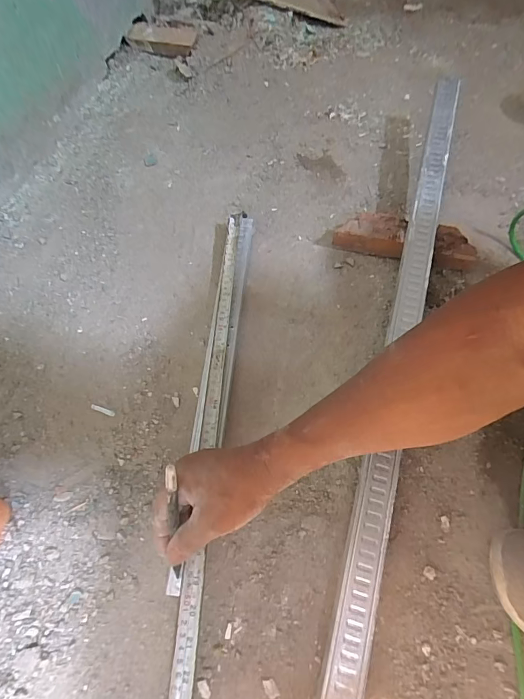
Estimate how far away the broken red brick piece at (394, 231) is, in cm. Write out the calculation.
Edge pixels: (334, 230), (478, 256)
True span: about 21.5 cm
Apparent span = sqrt((478 - 334)^2 + (256 - 230)^2) = 146 px
Focal length: about 400 px
Depth = focal length * true span / apparent span = 400 * 21.5 / 146 = 58.9 cm
